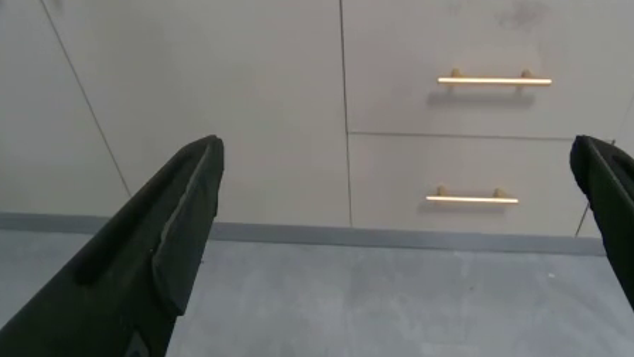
Judge whether the spot at pixel x=511, y=336 lies more than 37 centimetres away from the camera.
[A] Yes [B] No
A
Judge whether the spot at pixel x=303, y=356 lies more than 190 centimetres away from the camera.
[A] No [B] Yes
A
Judge whether the spot at pixel x=239, y=227 lies more than 40 centimetres away from the camera.
[A] Yes [B] No
A
Judge whether the spot at pixel x=2, y=47 lies more than 50 centimetres away from the camera.
[A] Yes [B] No
A
Judge whether the spot at pixel x=330, y=279 lies more than 50 centimetres away from the camera.
[A] No [B] Yes
B
Judge whether the spot at pixel x=24, y=199 lies more than 46 centimetres away from the camera.
[A] No [B] Yes
B
Along the viewing direction, how far away is the spot at pixel x=239, y=31?
[A] 239 centimetres [B] 152 centimetres [C] 61 centimetres [D] 97 centimetres
C
Tell me how far it is between the spot at pixel x=2, y=47 and the spot at pixel x=303, y=356.
[A] 64 centimetres [B] 32 centimetres [C] 16 centimetres [D] 127 centimetres
A
